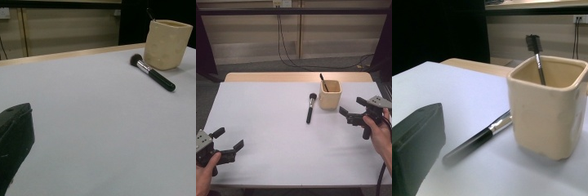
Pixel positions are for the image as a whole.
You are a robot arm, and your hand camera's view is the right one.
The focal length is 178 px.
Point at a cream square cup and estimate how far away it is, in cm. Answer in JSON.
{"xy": [547, 109], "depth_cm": 18.4}
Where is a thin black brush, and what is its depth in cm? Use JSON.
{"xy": [537, 54], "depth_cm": 24.2}
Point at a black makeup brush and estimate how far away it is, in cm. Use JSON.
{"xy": [479, 137], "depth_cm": 26.0}
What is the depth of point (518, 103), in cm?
20.4
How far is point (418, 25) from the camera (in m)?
0.966
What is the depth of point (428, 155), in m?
0.074
